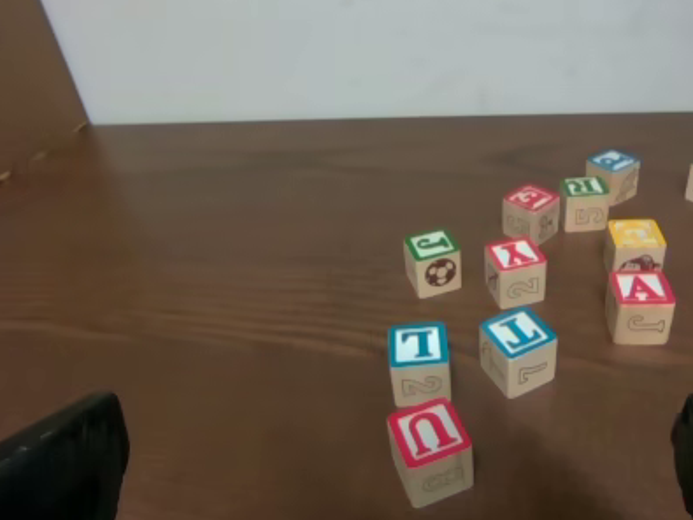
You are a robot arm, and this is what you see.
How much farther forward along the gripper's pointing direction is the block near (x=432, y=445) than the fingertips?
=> 10.7 cm.
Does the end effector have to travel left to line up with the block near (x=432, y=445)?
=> No.
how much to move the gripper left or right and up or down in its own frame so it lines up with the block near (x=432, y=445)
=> Right by 1.7 cm, down by 12.1 cm.
